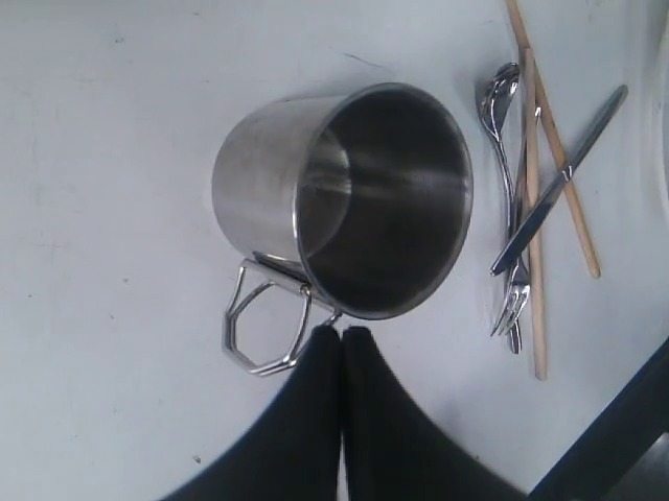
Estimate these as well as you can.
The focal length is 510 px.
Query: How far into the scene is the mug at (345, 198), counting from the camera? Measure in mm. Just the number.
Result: 254
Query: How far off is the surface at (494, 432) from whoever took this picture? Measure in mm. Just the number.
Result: 366
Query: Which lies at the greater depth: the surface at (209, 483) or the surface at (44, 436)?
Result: surface at (44, 436)
